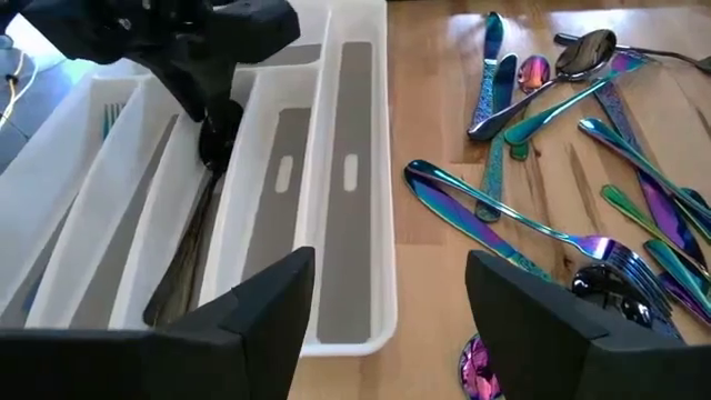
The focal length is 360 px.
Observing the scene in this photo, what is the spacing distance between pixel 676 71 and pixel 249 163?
17.06 inches

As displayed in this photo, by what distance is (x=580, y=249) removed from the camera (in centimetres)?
23.9

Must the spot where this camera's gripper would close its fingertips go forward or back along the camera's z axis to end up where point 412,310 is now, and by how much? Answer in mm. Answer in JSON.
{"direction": "forward", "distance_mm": 135}

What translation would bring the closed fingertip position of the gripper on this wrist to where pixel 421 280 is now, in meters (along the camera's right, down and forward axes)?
(0.035, 0.036, 0.147)

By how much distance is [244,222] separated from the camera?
28.5 centimetres

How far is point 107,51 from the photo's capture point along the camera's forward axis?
21.8 centimetres

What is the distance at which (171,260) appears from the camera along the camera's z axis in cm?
27.3

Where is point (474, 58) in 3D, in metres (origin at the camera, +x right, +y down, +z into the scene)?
(0.132, -0.166, 0.408)

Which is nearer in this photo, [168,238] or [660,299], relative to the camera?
[660,299]

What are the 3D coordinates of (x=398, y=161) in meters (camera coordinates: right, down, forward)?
(0.035, -0.038, 0.325)

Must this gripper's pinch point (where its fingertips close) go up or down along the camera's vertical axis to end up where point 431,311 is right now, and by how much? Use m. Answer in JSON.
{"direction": "down", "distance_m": 0.054}

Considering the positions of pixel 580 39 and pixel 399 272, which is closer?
pixel 399 272

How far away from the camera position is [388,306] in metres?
0.201

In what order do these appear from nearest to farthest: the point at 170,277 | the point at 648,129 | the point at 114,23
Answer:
1. the point at 114,23
2. the point at 170,277
3. the point at 648,129

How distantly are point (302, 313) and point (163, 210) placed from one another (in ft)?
0.791

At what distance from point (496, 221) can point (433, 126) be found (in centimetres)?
11.9

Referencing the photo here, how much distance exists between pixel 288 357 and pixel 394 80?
0.362 m

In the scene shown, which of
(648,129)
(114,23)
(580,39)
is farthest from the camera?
(580,39)

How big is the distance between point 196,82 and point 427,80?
0.234m

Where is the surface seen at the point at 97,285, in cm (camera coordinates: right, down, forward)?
(-19.8, 6.1, 26.9)

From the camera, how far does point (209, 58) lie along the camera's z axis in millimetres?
245

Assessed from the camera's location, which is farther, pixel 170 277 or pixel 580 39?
pixel 580 39

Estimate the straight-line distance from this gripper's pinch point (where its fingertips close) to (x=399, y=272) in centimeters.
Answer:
15.6

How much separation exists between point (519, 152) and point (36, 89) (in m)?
2.849

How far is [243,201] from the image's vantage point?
0.943ft

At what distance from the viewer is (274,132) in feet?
1.141

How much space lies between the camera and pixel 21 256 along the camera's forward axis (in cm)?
28.1
